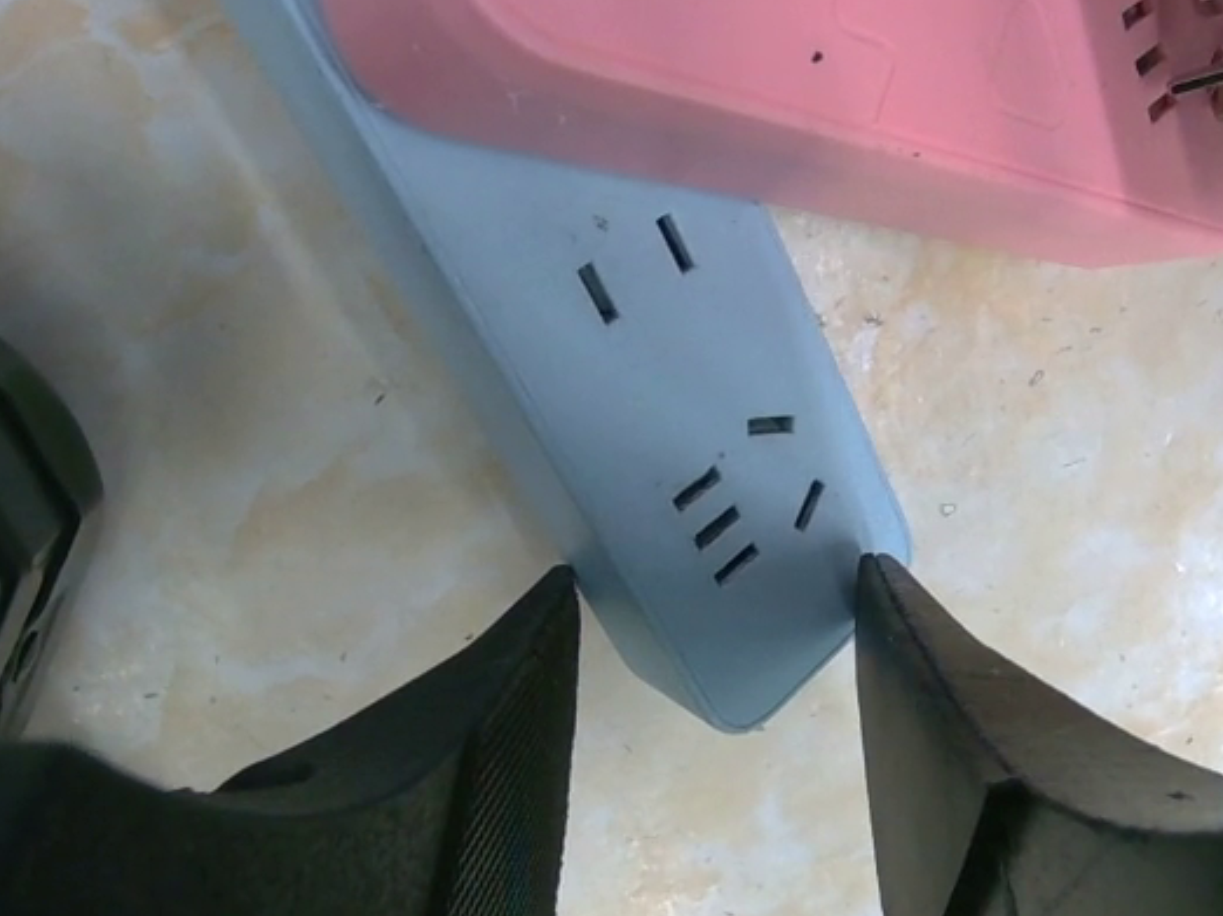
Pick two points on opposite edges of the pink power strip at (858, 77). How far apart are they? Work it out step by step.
Real size: about 9.9 cm
Edge pixels: (354, 77), (1170, 77)
Size in pixels = 1170 - 354 = 816 px
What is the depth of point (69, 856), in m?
0.033
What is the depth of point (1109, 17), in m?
0.124
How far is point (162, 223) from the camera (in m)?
0.136
